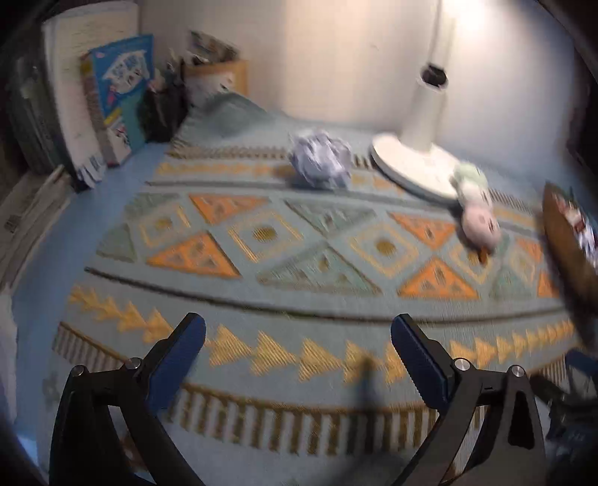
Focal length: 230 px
What is the distance between the camera and the patterned mat near (299, 262) in centimeters? Answer in JSON.
=> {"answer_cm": 17.4}
What is the distance between the camera and the surface at (379, 400) in centimeters? Answer in JSON.
=> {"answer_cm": 11.2}
Which is nearest the camera out of the surface at (339, 172) and the surface at (380, 165)? Answer in JSON.
=> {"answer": "surface at (339, 172)"}
What depth does the camera see the cardboard box near (221, 75) at in centimeters? Answer in JSON.
=> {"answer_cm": 22.8}
the surface at (125, 248) vs the surface at (237, 168), which is further away
Answer in JSON.
=> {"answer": "surface at (237, 168)"}
What is the distance between the camera and the surface at (162, 121) in centimeters? Answer in JSON.
=> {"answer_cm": 29.1}
